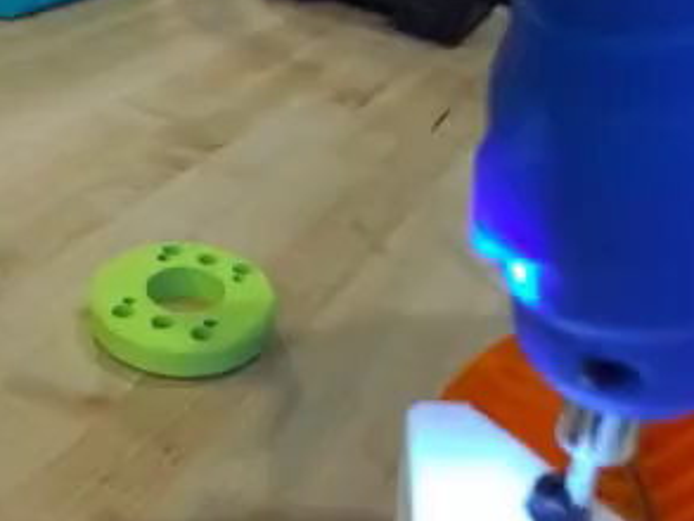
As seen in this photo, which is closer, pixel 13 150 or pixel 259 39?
pixel 13 150

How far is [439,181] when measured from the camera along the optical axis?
23.81 inches

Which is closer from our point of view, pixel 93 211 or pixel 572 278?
pixel 572 278

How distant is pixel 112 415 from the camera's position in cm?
37.0

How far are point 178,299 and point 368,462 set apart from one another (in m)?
0.13

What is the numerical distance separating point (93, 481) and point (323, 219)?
241 millimetres

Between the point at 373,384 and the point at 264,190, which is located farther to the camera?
the point at 264,190

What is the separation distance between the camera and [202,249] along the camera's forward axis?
0.45 m

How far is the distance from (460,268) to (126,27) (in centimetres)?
39.9

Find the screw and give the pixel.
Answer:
[557, 500]

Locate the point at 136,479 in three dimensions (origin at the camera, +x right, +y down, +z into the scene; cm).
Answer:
(-8.4, 8.8, 34.4)

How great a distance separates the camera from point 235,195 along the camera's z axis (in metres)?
0.54

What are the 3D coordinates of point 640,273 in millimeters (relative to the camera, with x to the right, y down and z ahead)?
(38, 2, 111)

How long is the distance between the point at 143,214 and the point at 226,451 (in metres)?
0.19

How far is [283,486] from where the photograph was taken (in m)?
0.35

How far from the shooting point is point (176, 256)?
44.3cm

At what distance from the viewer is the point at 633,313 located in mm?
114

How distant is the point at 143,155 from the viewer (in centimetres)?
56.6
